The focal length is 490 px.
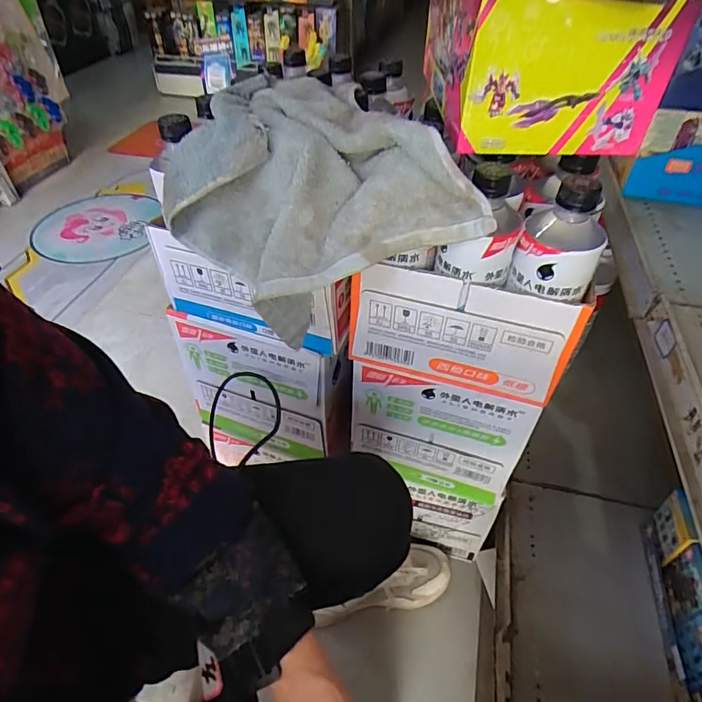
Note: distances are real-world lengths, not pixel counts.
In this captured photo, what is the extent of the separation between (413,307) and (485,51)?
0.685ft

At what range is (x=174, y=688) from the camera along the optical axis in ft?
2.222

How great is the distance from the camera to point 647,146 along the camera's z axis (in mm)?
622

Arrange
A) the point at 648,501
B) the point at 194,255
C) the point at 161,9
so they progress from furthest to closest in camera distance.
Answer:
the point at 161,9, the point at 648,501, the point at 194,255

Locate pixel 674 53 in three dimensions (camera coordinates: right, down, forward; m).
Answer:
(0.235, -0.216, 0.352)

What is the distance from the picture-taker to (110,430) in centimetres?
29.5

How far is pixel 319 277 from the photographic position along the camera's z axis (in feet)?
1.374

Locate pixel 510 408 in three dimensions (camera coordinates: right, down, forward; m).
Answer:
(0.169, 0.061, 0.516)

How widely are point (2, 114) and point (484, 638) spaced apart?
1705mm

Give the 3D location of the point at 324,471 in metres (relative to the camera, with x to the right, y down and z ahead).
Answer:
(-0.023, 0.104, 0.421)

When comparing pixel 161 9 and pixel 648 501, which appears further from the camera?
pixel 161 9

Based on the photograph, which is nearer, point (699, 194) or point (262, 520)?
point (262, 520)

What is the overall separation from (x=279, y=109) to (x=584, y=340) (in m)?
0.659

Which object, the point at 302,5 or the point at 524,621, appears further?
the point at 302,5

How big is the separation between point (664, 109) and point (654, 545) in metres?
0.567

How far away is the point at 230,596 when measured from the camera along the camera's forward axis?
32.5 centimetres

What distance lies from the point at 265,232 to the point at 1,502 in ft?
1.050

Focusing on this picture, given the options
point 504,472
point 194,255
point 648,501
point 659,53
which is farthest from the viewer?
point 648,501

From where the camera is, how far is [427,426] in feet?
1.916

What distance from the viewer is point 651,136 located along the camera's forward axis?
609 mm

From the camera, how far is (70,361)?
10.41 inches

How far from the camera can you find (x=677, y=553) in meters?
0.618

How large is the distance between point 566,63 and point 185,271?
39.8cm
